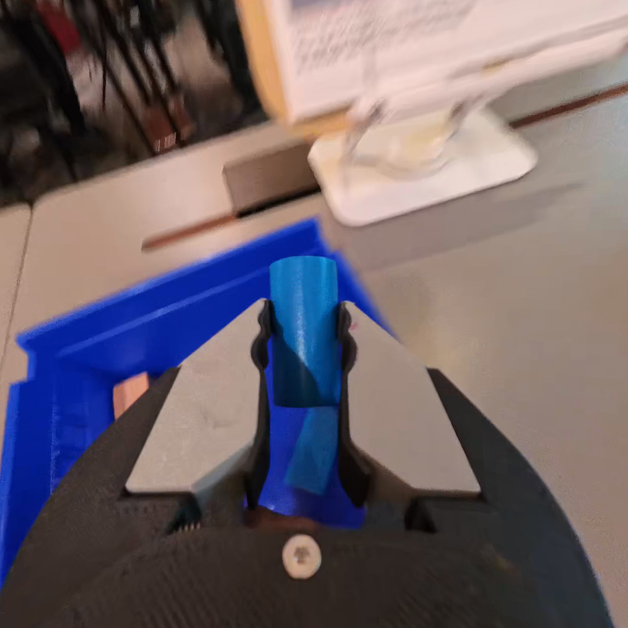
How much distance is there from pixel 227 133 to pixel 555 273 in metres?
2.000

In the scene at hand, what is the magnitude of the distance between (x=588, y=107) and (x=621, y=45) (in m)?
0.215

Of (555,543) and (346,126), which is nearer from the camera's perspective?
(555,543)

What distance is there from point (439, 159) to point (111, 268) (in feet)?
1.323

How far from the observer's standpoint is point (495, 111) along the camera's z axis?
0.438 m

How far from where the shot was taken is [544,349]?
0.265 metres

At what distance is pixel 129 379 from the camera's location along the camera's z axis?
0.267 metres

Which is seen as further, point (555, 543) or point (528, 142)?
point (528, 142)

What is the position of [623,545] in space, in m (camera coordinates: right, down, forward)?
(0.189, 0.142, 0.193)

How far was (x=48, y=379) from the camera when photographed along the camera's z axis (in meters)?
0.204

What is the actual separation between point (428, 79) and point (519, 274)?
0.181 m

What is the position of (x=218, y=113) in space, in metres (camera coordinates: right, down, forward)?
(-0.594, -1.217, 2.030)

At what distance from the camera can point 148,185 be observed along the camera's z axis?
0.448 m

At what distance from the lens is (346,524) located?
0.695 feet

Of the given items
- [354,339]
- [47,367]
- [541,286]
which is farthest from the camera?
[541,286]

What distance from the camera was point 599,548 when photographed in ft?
0.634

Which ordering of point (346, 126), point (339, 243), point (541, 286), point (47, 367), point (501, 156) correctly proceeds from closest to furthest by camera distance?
point (47, 367)
point (346, 126)
point (541, 286)
point (339, 243)
point (501, 156)

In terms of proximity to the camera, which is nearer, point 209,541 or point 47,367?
point 209,541

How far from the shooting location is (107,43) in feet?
8.637

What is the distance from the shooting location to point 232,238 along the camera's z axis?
37.4 centimetres

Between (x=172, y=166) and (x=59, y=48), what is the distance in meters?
1.869

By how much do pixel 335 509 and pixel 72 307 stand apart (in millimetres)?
341

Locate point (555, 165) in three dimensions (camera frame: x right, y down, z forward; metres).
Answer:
(0.265, -0.161, 0.372)
